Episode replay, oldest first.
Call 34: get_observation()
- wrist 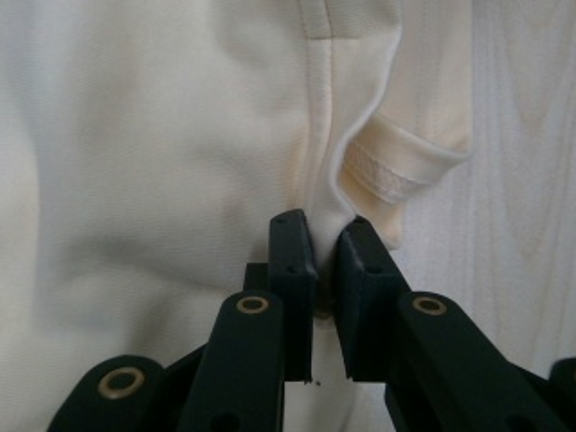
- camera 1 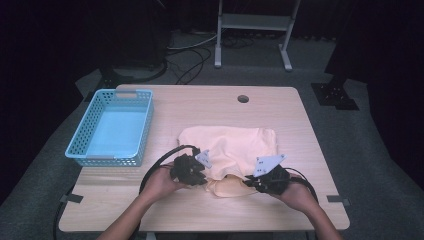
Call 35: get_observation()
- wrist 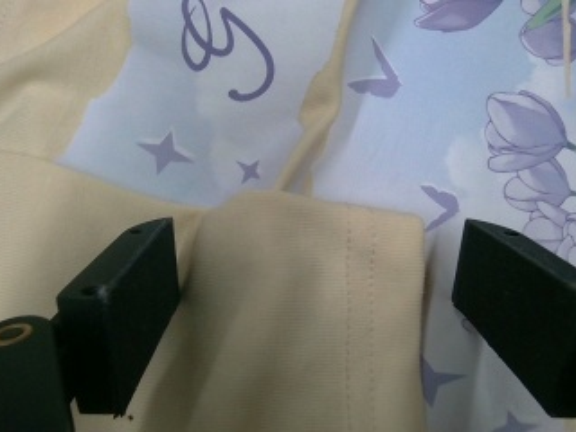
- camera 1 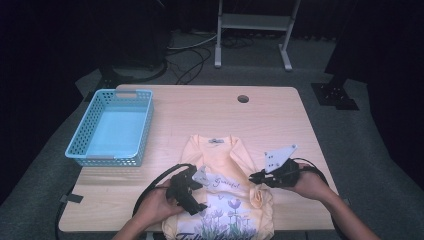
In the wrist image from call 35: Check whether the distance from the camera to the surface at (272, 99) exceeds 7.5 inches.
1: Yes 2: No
2

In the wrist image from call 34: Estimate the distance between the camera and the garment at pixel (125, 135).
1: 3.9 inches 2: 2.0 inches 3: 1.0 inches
1

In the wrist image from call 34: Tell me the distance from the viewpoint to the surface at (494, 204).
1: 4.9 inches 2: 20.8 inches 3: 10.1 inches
1

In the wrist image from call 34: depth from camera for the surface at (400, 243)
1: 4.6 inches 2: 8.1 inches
1

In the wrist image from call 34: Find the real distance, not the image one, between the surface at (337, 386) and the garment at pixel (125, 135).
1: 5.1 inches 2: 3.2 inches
2

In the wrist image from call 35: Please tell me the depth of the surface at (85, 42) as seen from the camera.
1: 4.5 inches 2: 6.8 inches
1

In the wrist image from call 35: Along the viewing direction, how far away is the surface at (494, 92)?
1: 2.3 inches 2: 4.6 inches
2

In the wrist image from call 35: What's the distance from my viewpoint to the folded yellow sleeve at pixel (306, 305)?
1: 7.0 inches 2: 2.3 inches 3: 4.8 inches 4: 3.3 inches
4

